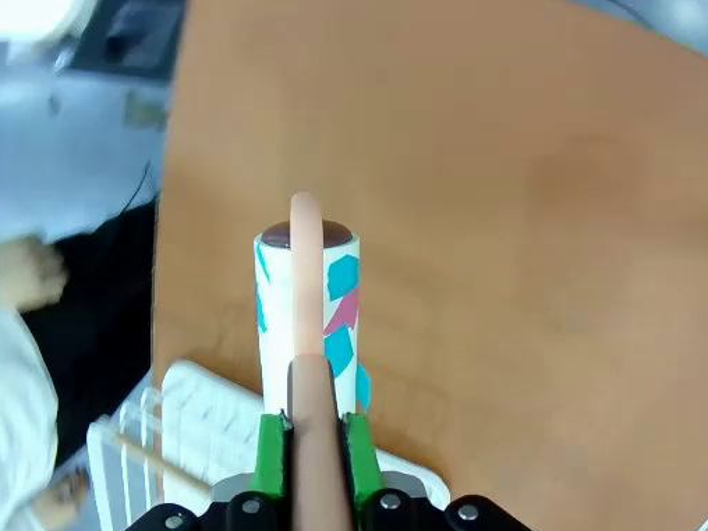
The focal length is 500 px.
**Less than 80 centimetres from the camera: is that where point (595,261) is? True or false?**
true

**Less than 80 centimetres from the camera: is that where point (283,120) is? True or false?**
true

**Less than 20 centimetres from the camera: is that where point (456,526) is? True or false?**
true

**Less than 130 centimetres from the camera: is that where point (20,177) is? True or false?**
false

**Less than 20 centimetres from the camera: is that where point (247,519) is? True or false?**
true

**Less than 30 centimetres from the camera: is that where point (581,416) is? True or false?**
false

